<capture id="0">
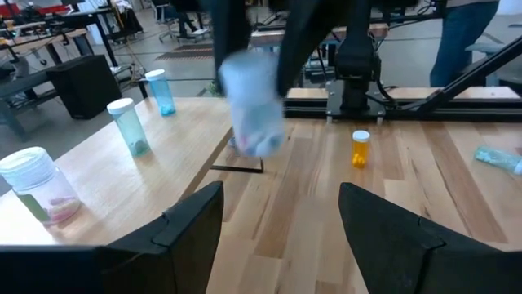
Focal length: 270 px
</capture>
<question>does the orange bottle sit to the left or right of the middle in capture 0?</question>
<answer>Right</answer>
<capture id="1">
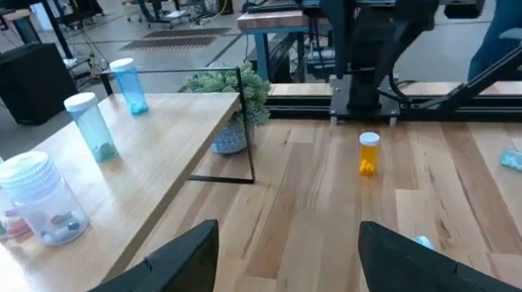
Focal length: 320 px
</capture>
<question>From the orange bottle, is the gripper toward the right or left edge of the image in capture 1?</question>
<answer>Left</answer>
